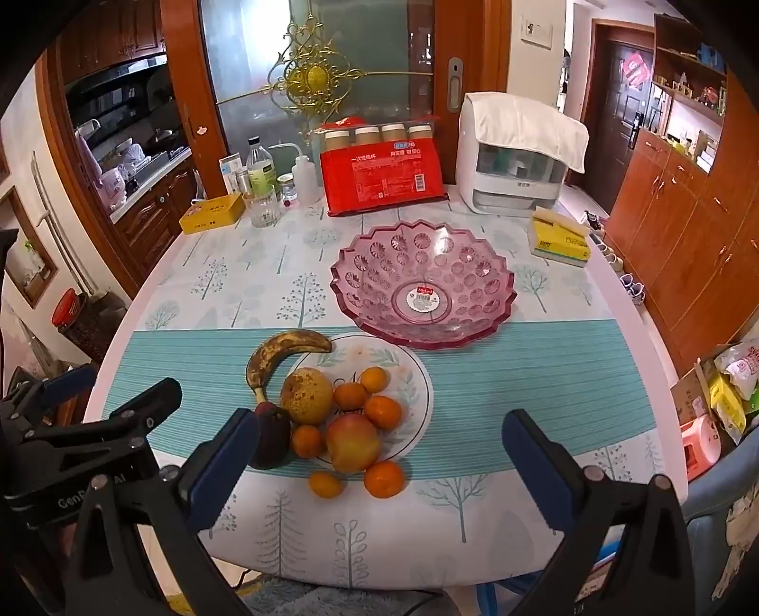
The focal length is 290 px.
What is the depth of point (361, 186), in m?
0.59
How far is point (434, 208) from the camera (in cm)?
65.4
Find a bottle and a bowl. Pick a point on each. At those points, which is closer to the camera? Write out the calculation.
Bottle: pixel (304, 172), depth ≈ 62.9 cm
Bowl: pixel (420, 285), depth ≈ 49.2 cm
Depths: 49.2 < 62.9
Closer: bowl
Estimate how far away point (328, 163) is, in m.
0.56
